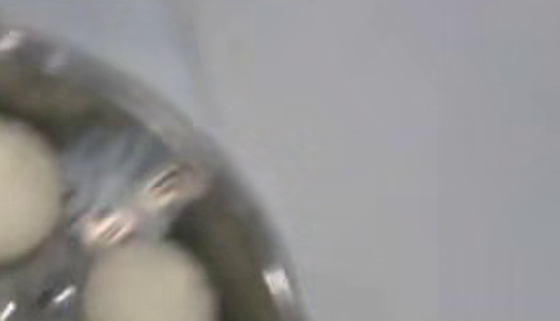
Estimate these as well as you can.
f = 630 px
Question: Estimate the true distance between the spot at (48, 178) and the spot at (383, 279). Answer in mm. Just the number.
Answer: 310

Question: Which is nearer to us in this shot, the spot at (545, 203) or the spot at (56, 256)?
Answer: spot at (56, 256)

Question: what depth is the spot at (383, 279) at
Answer in mm. Just the number.
Answer: 539

